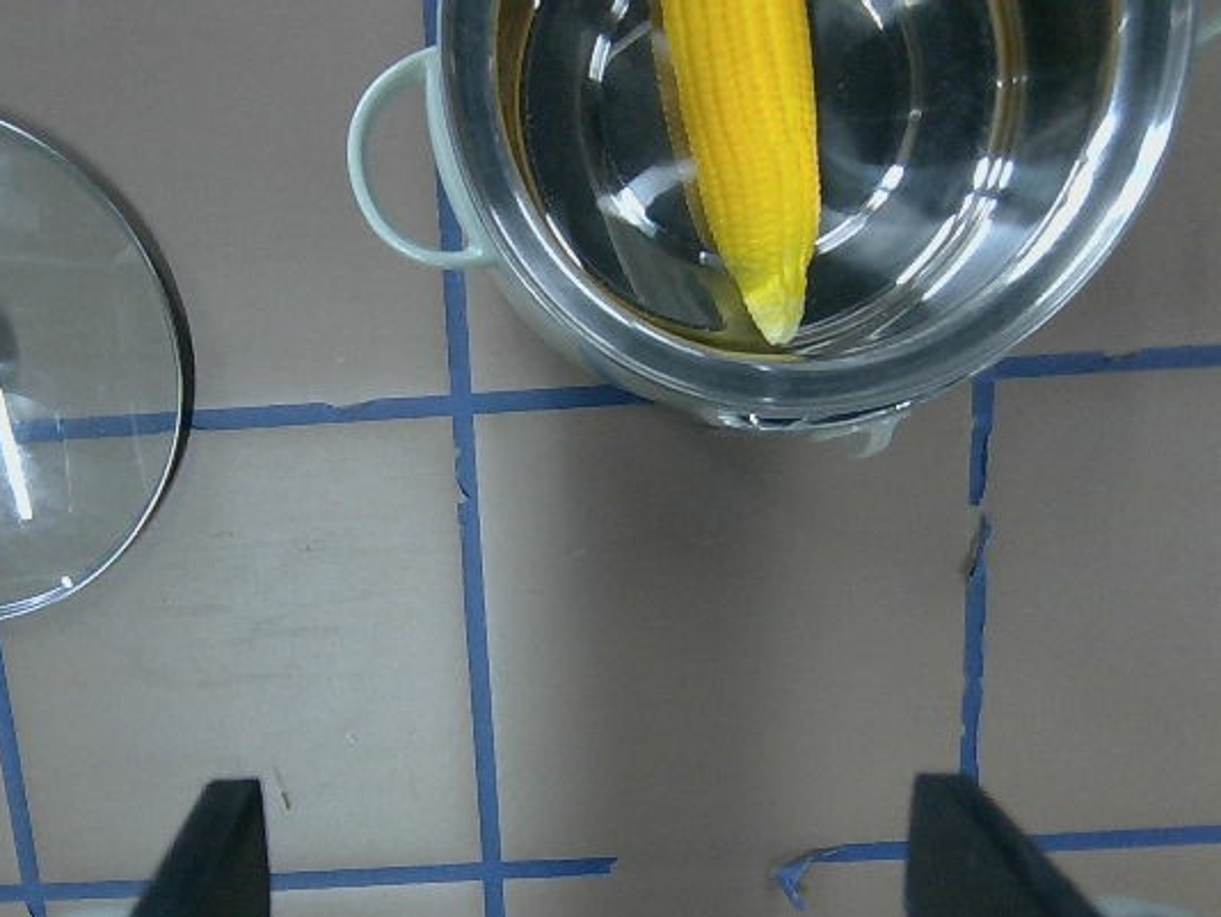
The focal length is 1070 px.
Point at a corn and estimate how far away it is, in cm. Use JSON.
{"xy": [741, 51], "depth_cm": 37.7}
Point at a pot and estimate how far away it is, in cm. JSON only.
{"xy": [995, 131], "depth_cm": 40.9}
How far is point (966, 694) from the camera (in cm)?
52.6
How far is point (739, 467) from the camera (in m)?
0.505
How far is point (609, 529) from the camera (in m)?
0.512
